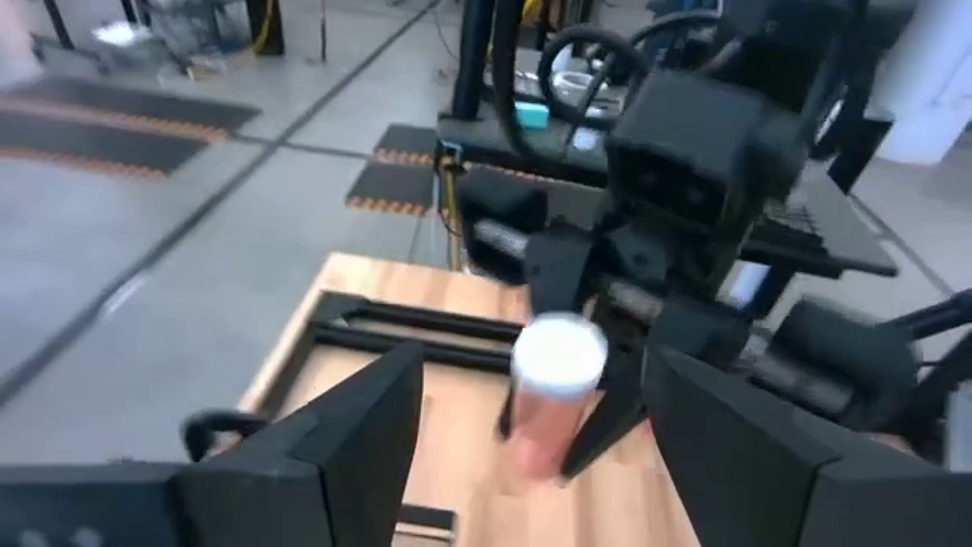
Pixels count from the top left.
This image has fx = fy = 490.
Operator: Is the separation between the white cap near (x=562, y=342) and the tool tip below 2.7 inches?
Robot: yes
